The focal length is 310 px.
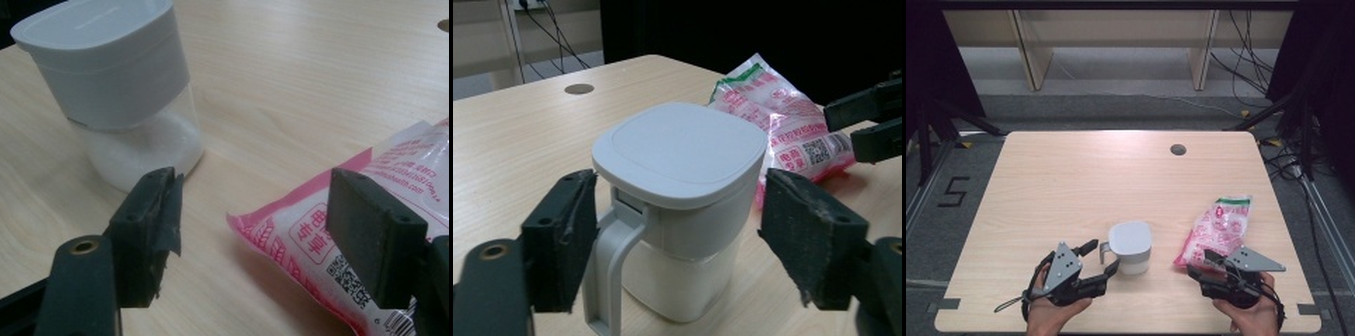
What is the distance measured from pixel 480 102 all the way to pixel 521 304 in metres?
0.479

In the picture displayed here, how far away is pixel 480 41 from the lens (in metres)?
1.264

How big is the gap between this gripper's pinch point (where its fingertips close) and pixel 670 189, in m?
0.012

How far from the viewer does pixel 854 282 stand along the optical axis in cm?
7.3

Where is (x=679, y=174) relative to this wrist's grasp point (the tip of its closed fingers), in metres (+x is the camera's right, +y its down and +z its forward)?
(-0.001, -0.005, 0.019)

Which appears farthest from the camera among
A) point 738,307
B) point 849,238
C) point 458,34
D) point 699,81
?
point 458,34

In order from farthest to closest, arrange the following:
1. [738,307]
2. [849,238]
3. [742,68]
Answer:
1. [742,68]
2. [738,307]
3. [849,238]

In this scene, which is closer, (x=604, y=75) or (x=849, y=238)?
(x=849, y=238)

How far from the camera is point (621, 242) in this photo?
0.132m

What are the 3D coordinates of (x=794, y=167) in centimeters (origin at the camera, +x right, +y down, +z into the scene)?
(10.5, -0.1, 28.3)

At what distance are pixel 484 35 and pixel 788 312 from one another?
61.11 inches

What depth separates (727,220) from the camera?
0.482ft

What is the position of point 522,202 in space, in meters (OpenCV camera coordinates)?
(-0.143, 0.032, 0.272)

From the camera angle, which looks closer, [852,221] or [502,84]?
[852,221]

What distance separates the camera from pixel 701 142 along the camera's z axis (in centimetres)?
15.6

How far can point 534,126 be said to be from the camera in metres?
0.386

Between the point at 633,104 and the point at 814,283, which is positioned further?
the point at 633,104

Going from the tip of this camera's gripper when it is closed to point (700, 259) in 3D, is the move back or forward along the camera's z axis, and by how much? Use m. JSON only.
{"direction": "forward", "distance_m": 0.042}

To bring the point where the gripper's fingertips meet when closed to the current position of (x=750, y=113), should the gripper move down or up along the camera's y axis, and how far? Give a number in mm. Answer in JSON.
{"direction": "up", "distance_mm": 65}

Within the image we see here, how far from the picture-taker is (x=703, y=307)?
0.191 m

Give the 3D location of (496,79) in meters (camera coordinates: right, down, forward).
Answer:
(-0.848, -0.416, 1.360)

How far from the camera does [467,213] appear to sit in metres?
0.255

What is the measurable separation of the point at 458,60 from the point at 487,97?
1.093 m

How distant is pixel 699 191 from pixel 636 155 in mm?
36

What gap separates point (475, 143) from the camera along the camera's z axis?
13.52 inches

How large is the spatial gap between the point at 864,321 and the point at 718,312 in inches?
5.86

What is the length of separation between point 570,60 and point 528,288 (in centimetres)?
153.3
